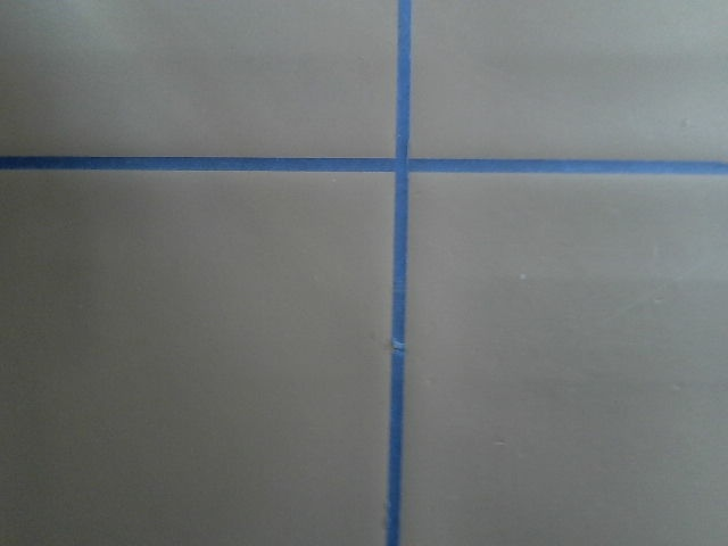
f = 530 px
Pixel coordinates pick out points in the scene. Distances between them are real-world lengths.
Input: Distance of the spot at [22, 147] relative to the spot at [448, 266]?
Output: 33.2 centimetres
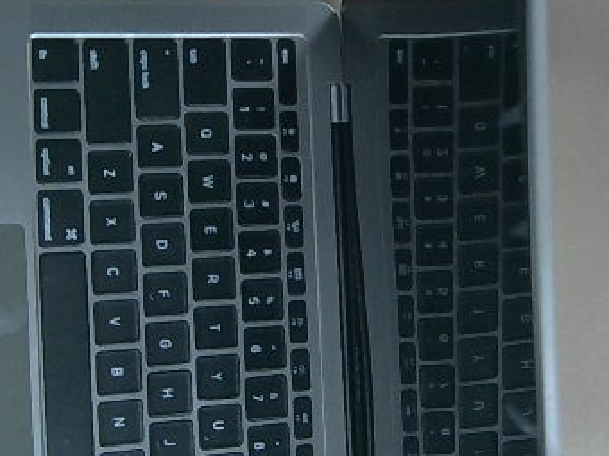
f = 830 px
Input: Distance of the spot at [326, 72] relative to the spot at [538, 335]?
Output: 22.4 centimetres
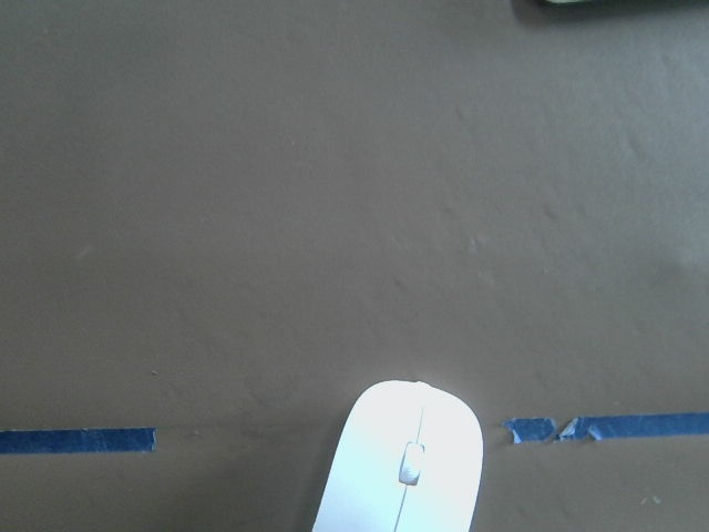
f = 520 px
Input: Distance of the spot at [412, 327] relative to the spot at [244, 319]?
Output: 6.8 centimetres
